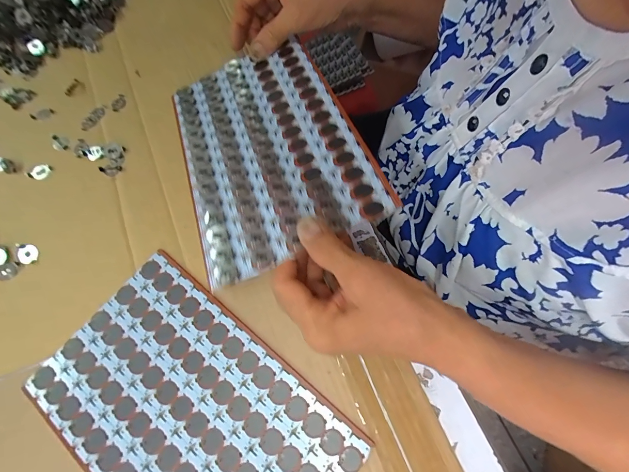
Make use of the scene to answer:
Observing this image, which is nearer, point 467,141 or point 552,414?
point 552,414

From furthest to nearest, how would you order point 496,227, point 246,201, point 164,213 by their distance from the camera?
1. point 164,213
2. point 246,201
3. point 496,227

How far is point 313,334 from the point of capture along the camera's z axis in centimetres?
19.8

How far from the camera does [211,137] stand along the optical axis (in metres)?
0.309

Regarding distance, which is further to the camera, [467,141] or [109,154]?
[109,154]

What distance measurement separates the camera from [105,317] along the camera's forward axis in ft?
0.913

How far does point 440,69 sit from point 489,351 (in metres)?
0.244

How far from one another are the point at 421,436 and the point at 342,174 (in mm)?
216

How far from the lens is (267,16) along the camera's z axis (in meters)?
0.352

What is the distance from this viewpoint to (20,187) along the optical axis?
1.068 feet

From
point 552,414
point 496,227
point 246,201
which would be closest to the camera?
point 552,414

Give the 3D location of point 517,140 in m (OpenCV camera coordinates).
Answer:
(0.135, -0.063, 0.206)

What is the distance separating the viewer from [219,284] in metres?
0.234

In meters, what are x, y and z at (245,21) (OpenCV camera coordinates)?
(-0.075, -0.231, 0.333)

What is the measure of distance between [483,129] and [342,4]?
0.197m

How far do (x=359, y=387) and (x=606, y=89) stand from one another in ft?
0.813

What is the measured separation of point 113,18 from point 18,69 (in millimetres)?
130

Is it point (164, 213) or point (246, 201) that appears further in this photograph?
point (164, 213)

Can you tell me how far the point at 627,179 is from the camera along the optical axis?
0.501 ft

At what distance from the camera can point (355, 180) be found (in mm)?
242

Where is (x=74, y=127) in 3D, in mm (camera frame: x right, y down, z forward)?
(-271, -122, 349)

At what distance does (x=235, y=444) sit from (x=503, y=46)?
13.94 inches

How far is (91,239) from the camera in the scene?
0.335m
